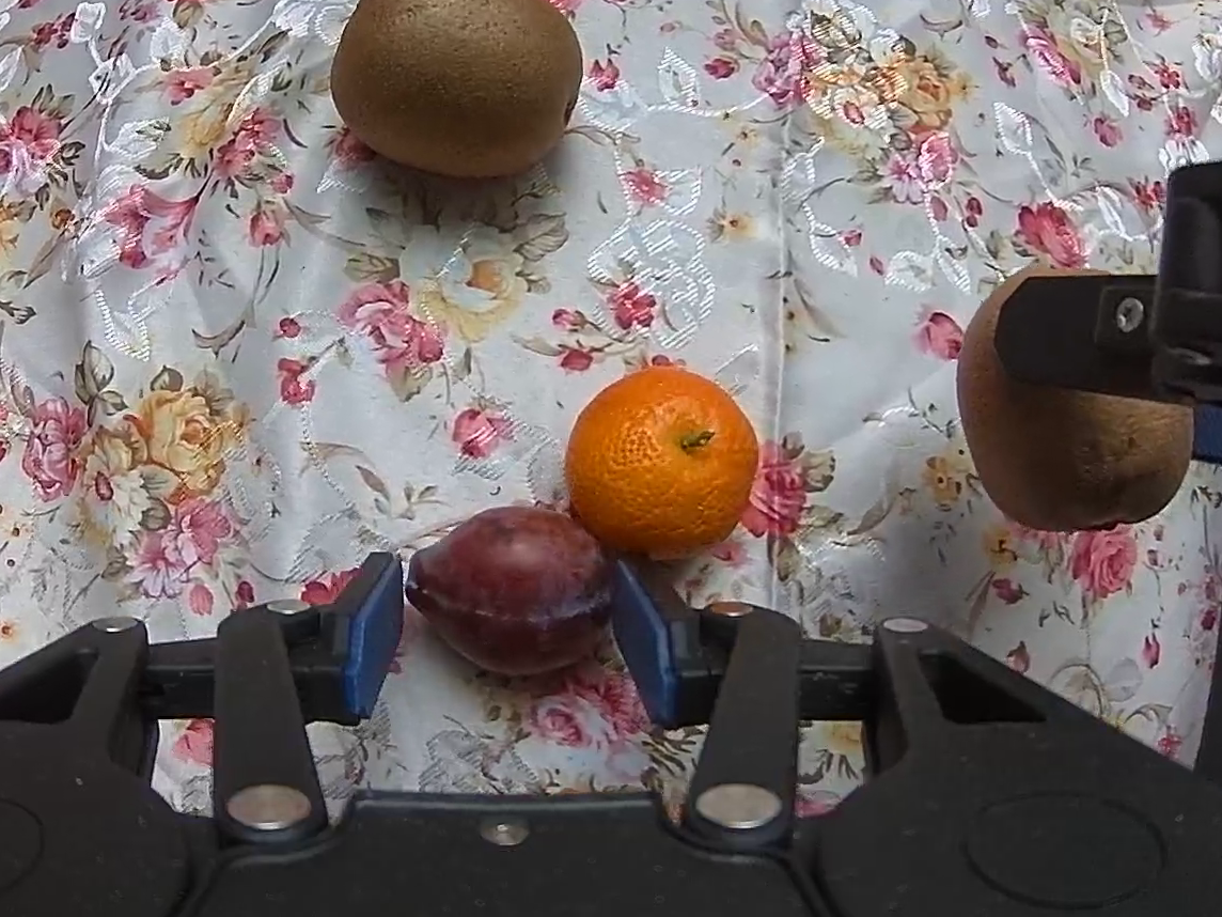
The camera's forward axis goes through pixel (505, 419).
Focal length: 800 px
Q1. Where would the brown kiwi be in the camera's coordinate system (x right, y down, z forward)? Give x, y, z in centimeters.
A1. [-1.1, -6.9, 16.4]

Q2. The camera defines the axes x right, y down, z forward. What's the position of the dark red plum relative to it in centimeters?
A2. [0.1, 3.8, 14.4]

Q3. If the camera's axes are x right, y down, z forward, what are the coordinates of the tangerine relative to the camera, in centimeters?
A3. [3.1, 1.5, 15.6]

